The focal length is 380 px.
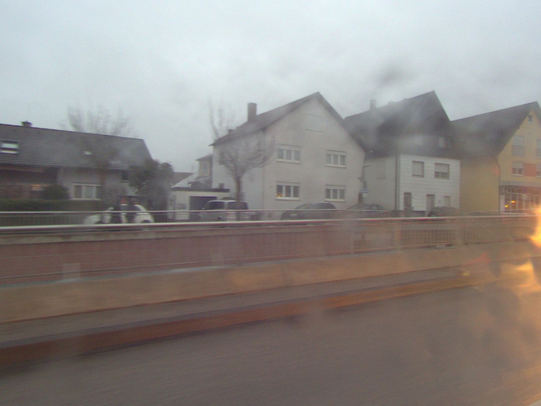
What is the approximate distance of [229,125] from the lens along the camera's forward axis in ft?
52.8

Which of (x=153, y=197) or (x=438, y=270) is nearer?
(x=438, y=270)

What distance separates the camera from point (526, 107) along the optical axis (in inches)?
1729

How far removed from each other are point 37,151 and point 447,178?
38.8 m

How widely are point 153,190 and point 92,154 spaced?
16458mm

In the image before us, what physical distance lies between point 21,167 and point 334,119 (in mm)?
24965

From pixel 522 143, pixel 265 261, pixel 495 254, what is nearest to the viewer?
pixel 495 254

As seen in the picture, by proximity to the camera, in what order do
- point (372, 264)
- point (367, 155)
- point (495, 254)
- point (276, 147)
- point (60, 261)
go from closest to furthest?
point (372, 264) → point (495, 254) → point (60, 261) → point (276, 147) → point (367, 155)

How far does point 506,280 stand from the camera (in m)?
7.56

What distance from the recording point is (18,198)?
64.8 feet

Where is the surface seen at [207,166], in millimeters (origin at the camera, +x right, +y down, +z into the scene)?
(-6507, -3647, 38690)

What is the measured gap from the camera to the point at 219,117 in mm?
18000

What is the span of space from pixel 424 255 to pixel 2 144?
32.2 meters

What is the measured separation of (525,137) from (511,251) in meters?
41.8

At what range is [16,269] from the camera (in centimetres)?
1113

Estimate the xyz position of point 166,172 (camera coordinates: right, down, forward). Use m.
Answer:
(-8.62, -2.44, 30.91)

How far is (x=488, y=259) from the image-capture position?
9047 millimetres

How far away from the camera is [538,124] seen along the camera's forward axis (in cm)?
4469

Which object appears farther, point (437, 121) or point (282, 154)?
point (437, 121)

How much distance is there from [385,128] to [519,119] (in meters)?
16.4

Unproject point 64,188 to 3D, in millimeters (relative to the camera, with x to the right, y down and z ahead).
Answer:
(-15872, -1060, 28502)

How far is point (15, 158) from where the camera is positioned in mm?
27839

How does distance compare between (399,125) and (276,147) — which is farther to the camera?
(399,125)
